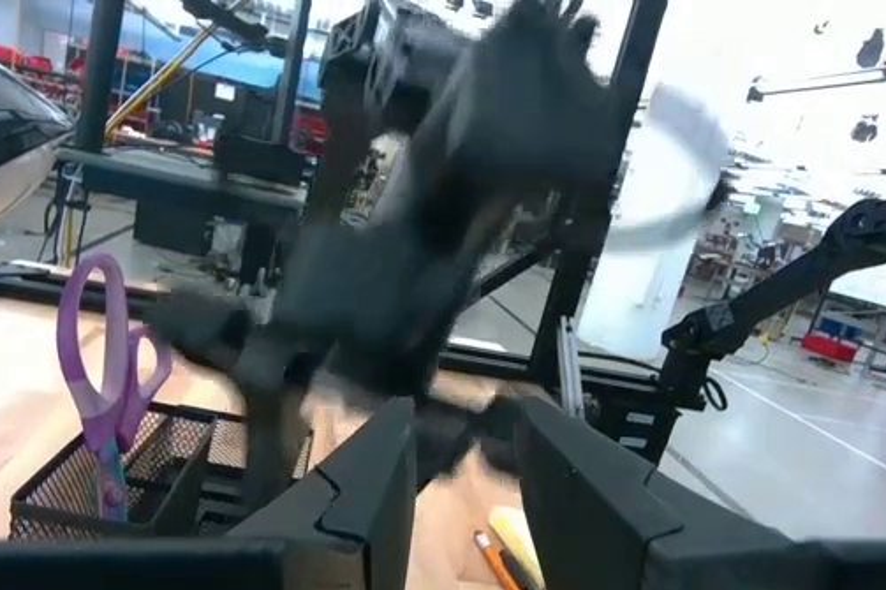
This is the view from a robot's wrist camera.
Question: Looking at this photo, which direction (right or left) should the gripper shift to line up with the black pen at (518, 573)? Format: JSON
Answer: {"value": "right"}

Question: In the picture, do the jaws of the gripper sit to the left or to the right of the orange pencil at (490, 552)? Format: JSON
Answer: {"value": "left"}

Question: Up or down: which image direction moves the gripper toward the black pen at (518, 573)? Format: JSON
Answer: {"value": "down"}

